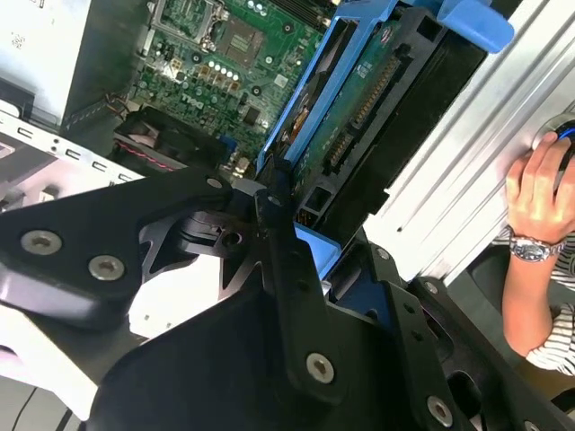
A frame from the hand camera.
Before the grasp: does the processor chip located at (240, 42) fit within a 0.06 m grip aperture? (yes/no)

Yes

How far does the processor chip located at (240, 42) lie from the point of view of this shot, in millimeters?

387 mm

